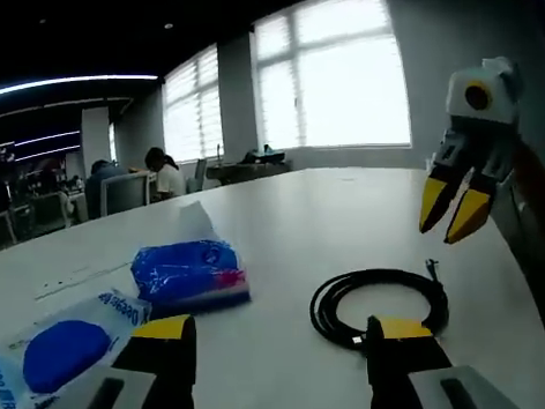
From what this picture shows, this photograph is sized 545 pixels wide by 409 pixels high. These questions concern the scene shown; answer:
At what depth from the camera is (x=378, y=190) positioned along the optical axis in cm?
78.8

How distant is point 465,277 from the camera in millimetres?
217

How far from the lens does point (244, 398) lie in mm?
131

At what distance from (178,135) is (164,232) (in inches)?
165.01

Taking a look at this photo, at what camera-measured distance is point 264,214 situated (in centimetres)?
62.6

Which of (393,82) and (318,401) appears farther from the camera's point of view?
(393,82)

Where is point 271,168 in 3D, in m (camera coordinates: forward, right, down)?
(2.493, -0.008, -0.372)

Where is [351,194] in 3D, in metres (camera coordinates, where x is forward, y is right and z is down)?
(0.755, 0.252, -0.031)

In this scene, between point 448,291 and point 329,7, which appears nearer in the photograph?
point 448,291

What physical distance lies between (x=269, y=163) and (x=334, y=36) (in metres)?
1.574

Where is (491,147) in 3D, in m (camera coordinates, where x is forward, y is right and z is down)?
(0.155, 0.204, -0.054)

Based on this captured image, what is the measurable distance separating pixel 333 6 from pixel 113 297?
301.4 cm

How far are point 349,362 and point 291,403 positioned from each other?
0.057m

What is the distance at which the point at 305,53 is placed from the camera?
236.6 cm

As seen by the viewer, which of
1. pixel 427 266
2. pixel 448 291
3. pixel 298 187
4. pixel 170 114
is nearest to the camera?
pixel 448 291

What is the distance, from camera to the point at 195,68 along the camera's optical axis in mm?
3634

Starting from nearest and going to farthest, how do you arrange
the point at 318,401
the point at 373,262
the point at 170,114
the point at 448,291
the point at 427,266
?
the point at 318,401
the point at 448,291
the point at 427,266
the point at 373,262
the point at 170,114

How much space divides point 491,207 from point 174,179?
2684 mm

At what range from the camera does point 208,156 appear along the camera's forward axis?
375.1cm

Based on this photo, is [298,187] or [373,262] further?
[298,187]

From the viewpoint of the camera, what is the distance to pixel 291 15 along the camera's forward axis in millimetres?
2341

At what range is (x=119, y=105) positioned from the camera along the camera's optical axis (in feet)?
16.367

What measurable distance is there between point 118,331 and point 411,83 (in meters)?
2.374
